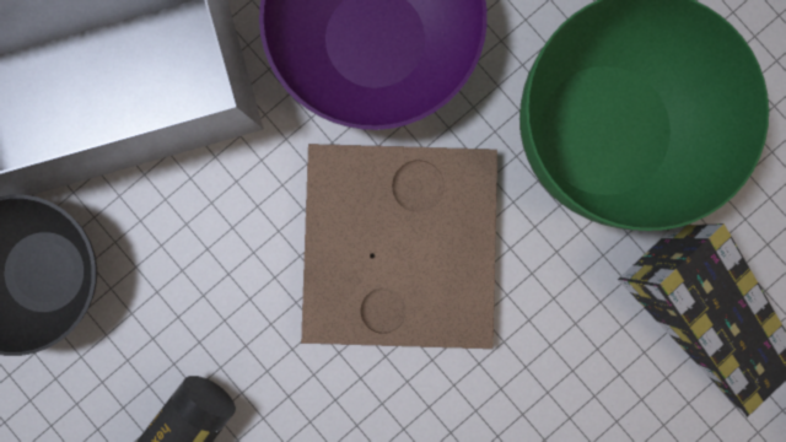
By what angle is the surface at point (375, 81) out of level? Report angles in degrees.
2
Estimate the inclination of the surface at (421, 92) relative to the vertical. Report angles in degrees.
53
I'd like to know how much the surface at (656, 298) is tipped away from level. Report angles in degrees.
89
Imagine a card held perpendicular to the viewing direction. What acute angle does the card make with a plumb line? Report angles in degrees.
88
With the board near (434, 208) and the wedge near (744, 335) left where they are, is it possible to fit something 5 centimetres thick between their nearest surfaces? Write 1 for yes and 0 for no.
1
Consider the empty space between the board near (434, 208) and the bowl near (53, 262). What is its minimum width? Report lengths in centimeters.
17
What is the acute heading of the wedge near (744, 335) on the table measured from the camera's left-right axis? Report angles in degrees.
47
